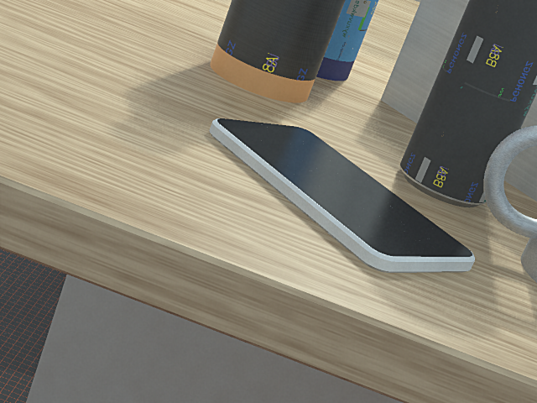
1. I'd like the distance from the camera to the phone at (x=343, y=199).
Approx. 0.525 metres.
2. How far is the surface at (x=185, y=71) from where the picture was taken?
Approx. 0.663 metres.
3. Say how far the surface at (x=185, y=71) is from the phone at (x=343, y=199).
Approx. 0.179 metres.
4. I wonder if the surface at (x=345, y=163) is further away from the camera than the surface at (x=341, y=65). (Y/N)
N.
